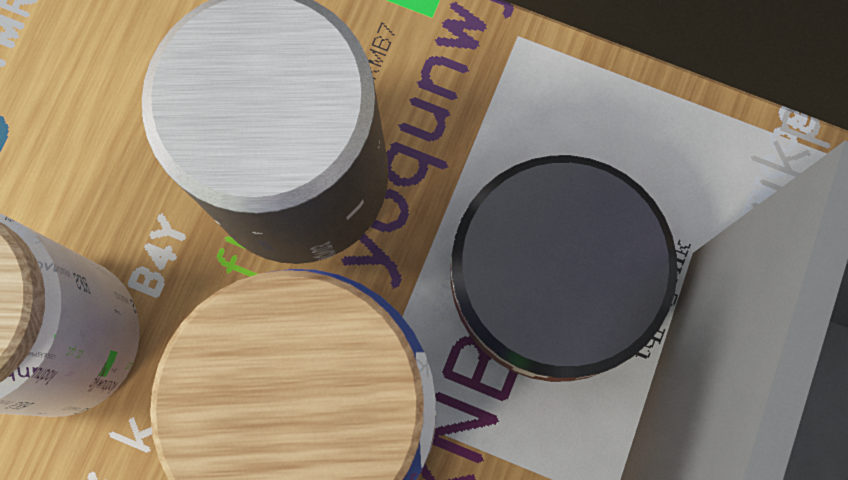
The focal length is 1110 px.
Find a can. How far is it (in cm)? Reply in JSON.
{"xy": [270, 125], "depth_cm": 34.6}
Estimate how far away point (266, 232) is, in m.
0.378
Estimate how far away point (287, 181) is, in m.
0.342
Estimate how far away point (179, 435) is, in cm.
29.8
